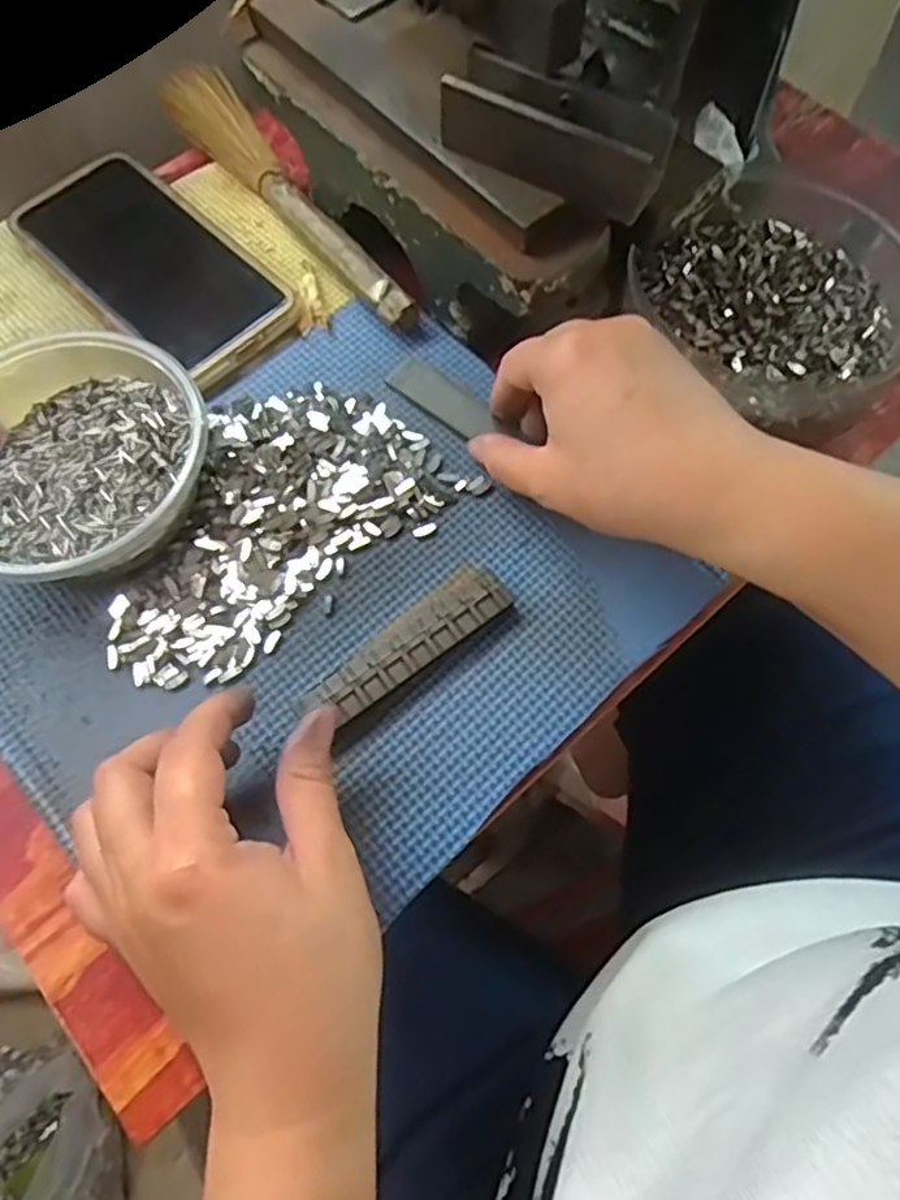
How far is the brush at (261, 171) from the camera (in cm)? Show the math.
Edges: (181, 70), (400, 331)
True span across the line of sight ≈ 18.0 cm
Span in pixels = √((400 - 181)² + (331 - 70)²) = 341 px
Focal length ≈ 760 px
Distance from the camera = focal length × true span / span in pixels = 760 × 18.0 / 341 = 40.1 cm
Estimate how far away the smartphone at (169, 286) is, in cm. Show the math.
Edges: (53, 185), (255, 357)
True span across the line of sight ≈ 13.5 cm
Span in pixels = √((255 - 53)² + (357 - 185)²) = 265 px
Distance from the camera = focal length × true span / span in pixels = 760 × 13.5 / 265 = 38.7 cm
